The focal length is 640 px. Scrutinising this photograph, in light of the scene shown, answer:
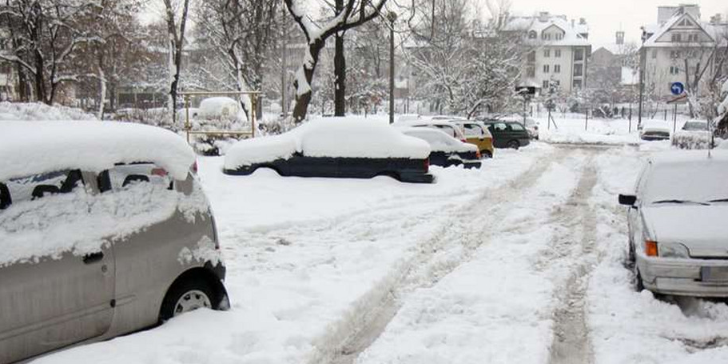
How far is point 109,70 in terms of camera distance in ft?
137

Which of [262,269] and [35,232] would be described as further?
[262,269]

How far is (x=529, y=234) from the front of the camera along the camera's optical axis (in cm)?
1062

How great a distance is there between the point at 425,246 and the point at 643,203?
125 inches

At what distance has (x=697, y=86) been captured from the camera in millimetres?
71242

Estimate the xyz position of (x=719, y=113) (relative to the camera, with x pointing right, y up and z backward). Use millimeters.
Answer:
(14192, 2746, -25682)

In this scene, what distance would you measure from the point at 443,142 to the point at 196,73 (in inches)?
2079

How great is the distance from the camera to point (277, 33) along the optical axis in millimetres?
26513

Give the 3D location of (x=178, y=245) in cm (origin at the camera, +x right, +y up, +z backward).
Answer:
(-160, -54, -551)

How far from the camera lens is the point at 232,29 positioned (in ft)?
99.5

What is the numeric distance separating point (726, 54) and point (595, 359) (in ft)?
219

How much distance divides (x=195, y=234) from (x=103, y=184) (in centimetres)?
96

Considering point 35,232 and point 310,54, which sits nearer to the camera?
point 35,232

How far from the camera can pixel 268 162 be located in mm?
15515

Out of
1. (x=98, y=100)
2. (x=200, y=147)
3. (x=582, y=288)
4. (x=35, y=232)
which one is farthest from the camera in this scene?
(x=98, y=100)

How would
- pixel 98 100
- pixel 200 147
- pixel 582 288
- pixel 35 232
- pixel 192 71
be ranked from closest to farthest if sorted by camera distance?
1. pixel 35 232
2. pixel 582 288
3. pixel 200 147
4. pixel 98 100
5. pixel 192 71

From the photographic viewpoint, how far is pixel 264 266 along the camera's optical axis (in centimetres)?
821

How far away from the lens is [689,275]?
6.32m

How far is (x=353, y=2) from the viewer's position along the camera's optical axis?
22.3 meters

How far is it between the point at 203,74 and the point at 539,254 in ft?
189

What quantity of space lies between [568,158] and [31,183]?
2476 cm

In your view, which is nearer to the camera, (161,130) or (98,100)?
(161,130)

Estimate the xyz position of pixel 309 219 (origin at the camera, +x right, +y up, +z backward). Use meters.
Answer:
(-0.96, -0.66, -11.30)
